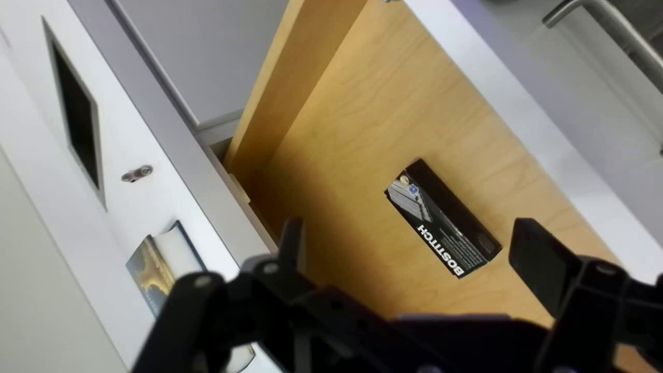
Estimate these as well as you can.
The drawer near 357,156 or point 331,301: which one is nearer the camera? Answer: Point 331,301 is closer to the camera.
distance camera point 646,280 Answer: About 0.183 m from the camera.
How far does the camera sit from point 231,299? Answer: 0.110 m from the camera.
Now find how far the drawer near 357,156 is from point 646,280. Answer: Straight line: 0.274 m.
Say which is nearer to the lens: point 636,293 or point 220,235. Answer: Point 636,293 is nearer the lens.
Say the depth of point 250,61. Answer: It's about 0.532 m away.
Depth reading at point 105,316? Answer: Point 105,316 sits about 0.808 m away.
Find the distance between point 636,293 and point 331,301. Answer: It's about 0.091 m.
